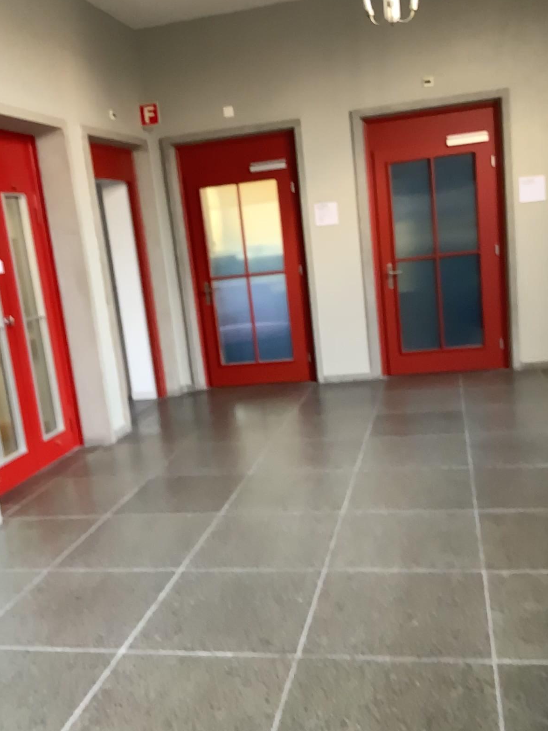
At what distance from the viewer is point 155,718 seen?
2447mm

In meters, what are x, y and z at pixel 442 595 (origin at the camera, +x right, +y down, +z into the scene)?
(0.68, 0.94, 3.04)

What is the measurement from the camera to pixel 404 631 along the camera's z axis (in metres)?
2.81

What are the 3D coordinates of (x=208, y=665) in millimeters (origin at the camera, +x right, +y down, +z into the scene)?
(-239, 1089, 2713)

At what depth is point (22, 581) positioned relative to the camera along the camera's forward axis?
140 inches

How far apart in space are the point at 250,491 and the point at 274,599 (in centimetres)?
133

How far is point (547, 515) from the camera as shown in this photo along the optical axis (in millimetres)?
3709

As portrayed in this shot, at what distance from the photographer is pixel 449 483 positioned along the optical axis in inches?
168

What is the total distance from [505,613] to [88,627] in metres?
1.66

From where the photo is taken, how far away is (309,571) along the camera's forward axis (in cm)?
337

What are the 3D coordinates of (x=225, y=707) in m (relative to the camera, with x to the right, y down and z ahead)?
(-0.16, 1.13, 2.46)

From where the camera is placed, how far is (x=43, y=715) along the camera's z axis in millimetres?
2527

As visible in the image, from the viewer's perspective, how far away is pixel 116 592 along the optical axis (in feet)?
11.0

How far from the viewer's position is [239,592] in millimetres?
3239
